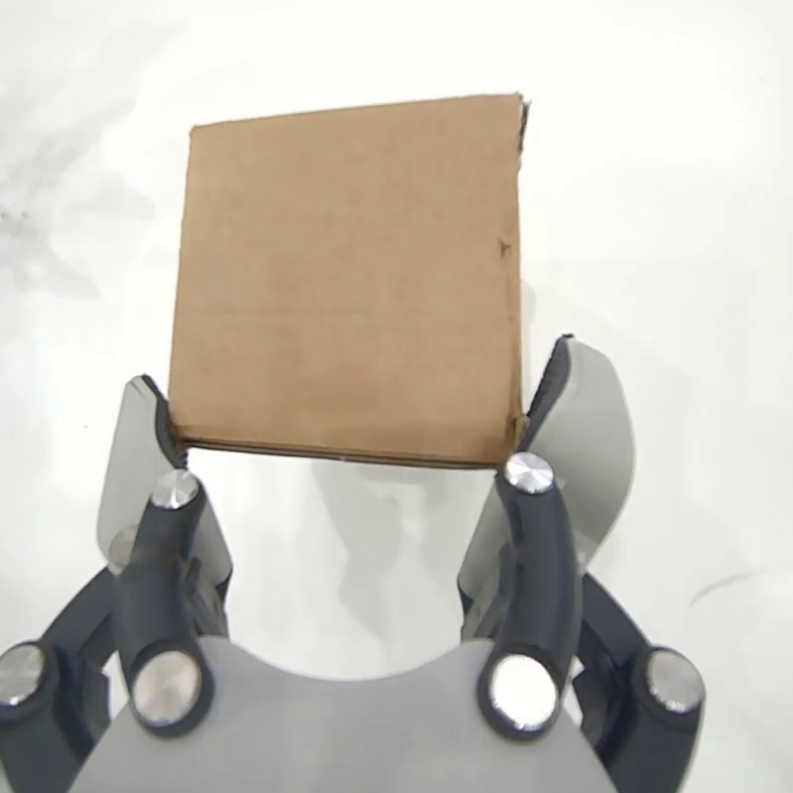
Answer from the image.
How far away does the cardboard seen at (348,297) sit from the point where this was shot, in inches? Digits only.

4.1

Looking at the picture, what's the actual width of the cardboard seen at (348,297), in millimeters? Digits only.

78

